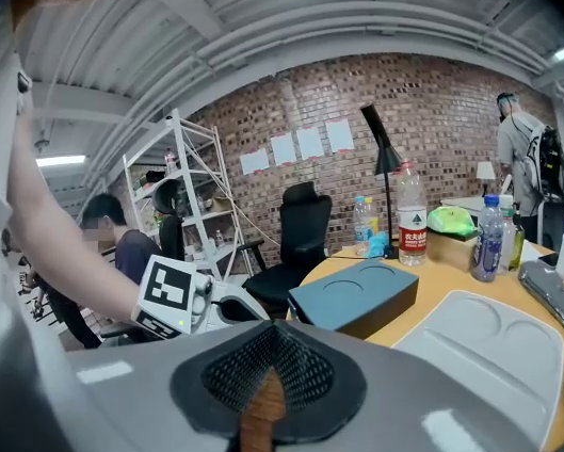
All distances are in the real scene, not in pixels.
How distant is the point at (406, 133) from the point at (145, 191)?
Approximately 8.6 feet.
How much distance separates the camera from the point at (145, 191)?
Approximately 4.4 feet.
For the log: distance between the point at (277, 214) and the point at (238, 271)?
Approximately 3.0 feet.
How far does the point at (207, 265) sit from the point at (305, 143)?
Approximately 4.9 feet.
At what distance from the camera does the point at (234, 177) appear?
Approximately 5.9 feet.
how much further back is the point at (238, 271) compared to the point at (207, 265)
Approximately 2.3 feet.
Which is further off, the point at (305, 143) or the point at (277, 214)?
The point at (277, 214).
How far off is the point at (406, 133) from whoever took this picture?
Approximately 4.1 feet.
